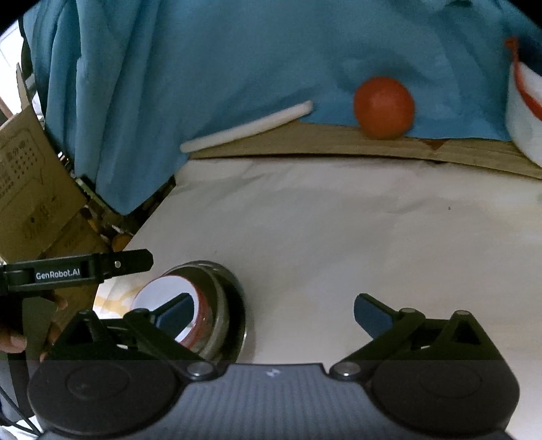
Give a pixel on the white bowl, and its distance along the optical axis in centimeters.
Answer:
(163, 291), 22.4 centimeters

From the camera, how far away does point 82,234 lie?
13.59 inches

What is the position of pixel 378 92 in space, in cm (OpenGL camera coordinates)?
(10.5, 14.3, -21.1)

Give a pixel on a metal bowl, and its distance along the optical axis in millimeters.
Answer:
(219,305), 214 millimeters

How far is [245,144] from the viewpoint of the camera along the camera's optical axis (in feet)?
1.169

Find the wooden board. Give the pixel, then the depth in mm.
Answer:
(339,144), 273 mm

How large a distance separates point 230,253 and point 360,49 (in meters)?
0.301

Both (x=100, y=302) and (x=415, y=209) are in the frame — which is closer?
(x=415, y=209)

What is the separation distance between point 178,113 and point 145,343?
39.6 centimetres

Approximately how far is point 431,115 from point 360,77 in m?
0.097

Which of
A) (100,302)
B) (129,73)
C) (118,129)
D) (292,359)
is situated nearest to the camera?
(292,359)

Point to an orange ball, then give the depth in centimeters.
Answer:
[383,107], 21.4 centimeters

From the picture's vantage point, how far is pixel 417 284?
205mm

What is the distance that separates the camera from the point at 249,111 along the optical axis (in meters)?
0.360

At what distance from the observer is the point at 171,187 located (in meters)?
0.478

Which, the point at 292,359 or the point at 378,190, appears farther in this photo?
the point at 378,190

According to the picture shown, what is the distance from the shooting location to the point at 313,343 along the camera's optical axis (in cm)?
21.3

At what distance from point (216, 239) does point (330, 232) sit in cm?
16.2

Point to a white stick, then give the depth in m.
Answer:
(247,127), 0.348 m

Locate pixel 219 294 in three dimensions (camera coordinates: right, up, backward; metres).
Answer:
(-0.052, -0.058, -0.220)

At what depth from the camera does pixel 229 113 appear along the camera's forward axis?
1.200ft

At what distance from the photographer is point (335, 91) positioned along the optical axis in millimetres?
291
